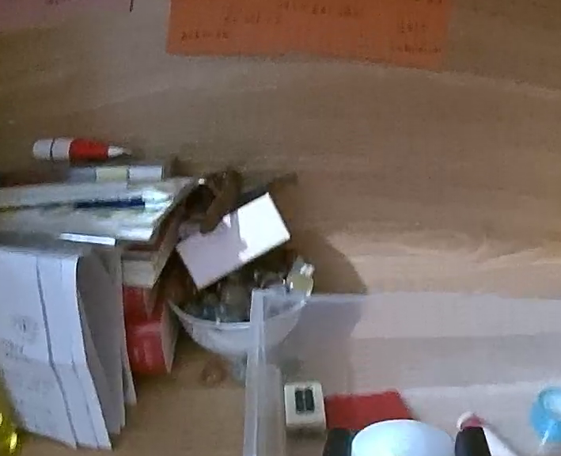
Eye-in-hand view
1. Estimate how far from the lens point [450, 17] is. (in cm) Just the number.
33.8
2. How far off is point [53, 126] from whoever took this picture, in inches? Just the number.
14.2
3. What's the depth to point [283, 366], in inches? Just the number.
12.5
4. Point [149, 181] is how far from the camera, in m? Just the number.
0.306
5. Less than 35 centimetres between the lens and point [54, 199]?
yes
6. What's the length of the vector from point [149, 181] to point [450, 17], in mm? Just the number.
249
